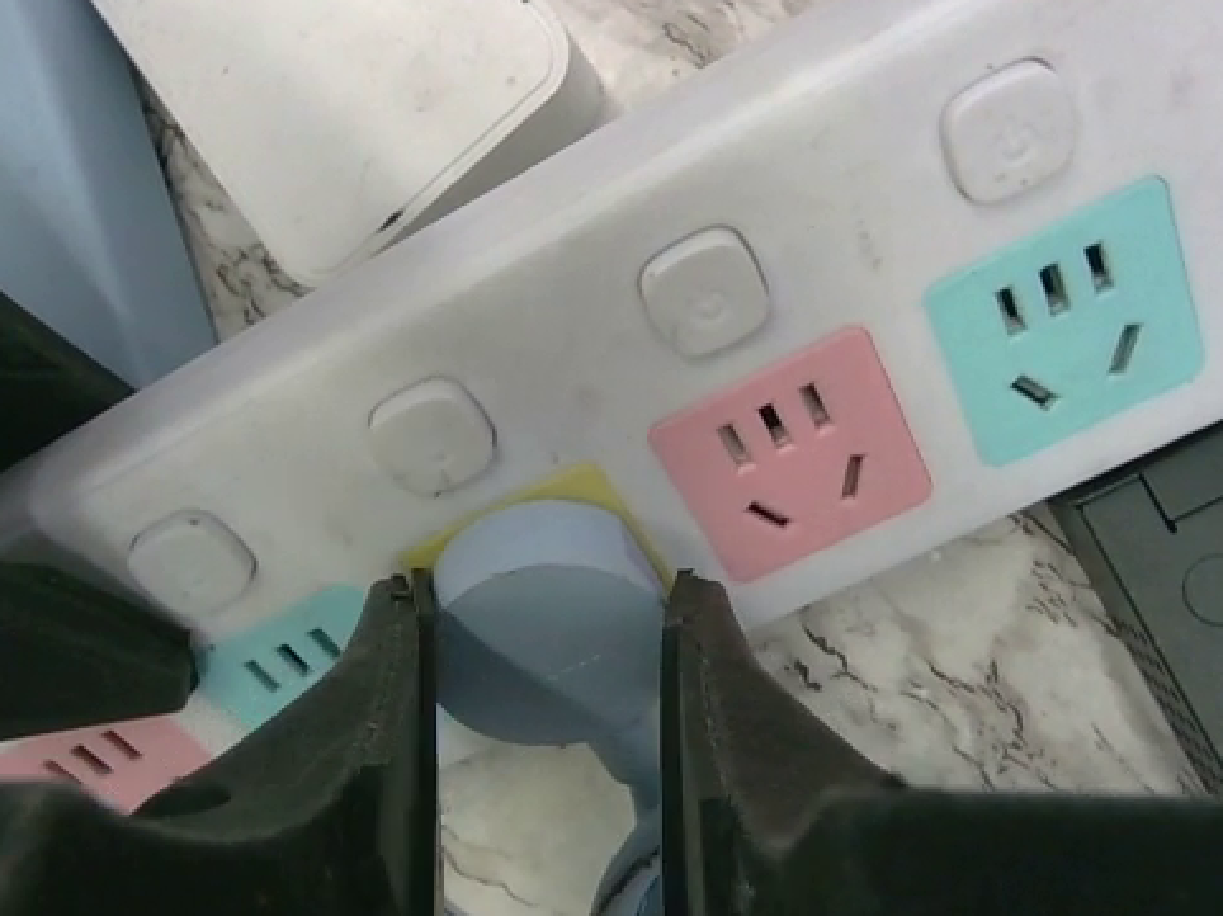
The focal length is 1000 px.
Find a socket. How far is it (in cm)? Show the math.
Pixel: (1072, 328)
Edge pixels: (953, 380), (1185, 271)
Size in pixels = √((1185 − 953)² + (380 − 271)²) = 256 px
Physical size ≈ 3.3 cm
Distance from the camera = focal length × physical size ÷ size in pixels = 1000 × 3.3 ÷ 256 = 12.9 cm
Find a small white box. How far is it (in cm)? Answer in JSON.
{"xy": [361, 64], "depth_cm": 18.3}
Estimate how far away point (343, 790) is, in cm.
8.4
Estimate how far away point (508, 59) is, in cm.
17.6
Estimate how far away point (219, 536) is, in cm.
14.2
